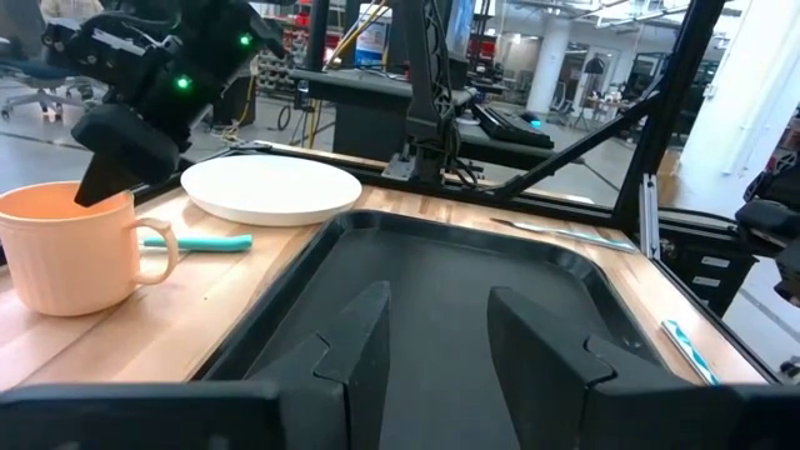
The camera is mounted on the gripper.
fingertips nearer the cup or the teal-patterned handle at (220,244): The cup
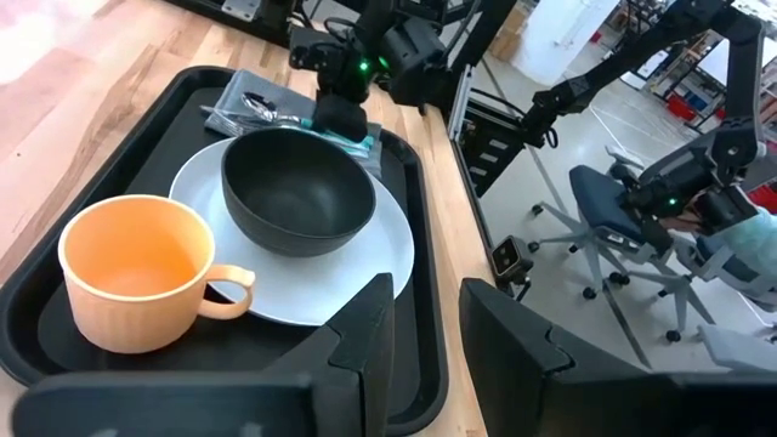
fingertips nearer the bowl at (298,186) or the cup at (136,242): The cup
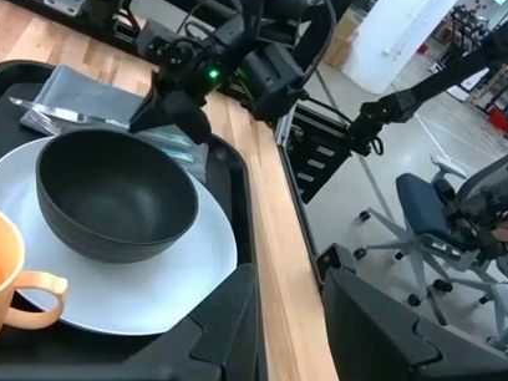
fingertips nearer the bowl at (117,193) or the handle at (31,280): The handle
